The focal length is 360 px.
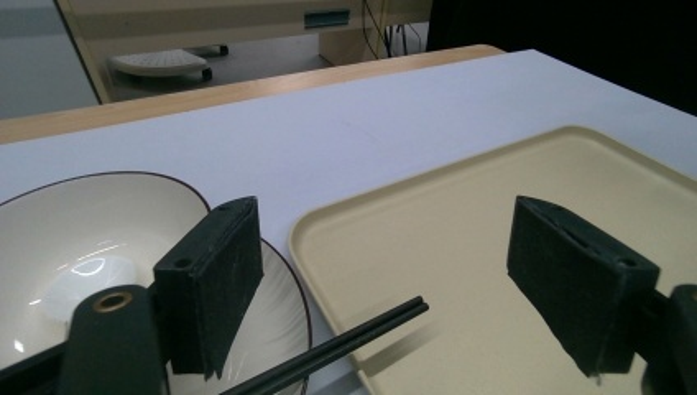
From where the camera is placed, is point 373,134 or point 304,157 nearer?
point 304,157

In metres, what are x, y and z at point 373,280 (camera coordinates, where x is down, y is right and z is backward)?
(0.056, 0.017, -0.240)

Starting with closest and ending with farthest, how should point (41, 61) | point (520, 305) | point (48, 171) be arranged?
1. point (520, 305)
2. point (48, 171)
3. point (41, 61)

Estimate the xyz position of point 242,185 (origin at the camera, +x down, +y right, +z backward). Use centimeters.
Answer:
(-1.1, -9.2, -30.7)

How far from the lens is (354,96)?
0.45 metres

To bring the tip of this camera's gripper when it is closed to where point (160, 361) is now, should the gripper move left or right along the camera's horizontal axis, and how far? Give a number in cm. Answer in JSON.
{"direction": "left", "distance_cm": 3.7}

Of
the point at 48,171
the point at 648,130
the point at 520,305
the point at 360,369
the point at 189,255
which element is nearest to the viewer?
the point at 189,255

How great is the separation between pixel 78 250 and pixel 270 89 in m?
0.35

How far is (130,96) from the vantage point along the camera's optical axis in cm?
159.8

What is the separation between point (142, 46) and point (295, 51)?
1.03m

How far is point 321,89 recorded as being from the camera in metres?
0.46

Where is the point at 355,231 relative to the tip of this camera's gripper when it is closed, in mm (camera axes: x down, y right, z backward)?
(18, -4, -159)

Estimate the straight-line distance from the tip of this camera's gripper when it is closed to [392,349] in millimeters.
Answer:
122

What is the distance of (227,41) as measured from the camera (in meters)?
1.33

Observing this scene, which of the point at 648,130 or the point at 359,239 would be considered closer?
the point at 359,239

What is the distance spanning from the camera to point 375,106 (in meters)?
0.43

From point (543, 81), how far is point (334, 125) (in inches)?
13.78

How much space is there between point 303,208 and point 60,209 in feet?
0.51

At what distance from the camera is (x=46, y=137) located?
340mm

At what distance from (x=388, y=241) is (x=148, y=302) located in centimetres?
21.6

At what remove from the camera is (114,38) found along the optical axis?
113.6 centimetres

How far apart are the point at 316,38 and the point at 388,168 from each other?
7.194ft

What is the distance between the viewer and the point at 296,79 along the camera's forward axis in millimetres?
519

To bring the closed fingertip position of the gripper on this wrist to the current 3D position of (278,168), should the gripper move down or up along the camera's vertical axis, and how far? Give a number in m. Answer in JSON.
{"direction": "up", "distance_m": 0.034}

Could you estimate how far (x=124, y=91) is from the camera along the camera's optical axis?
1635 millimetres

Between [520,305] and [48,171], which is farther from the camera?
[48,171]

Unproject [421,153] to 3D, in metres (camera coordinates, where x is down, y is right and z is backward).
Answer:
(-0.045, 0.074, -0.363)
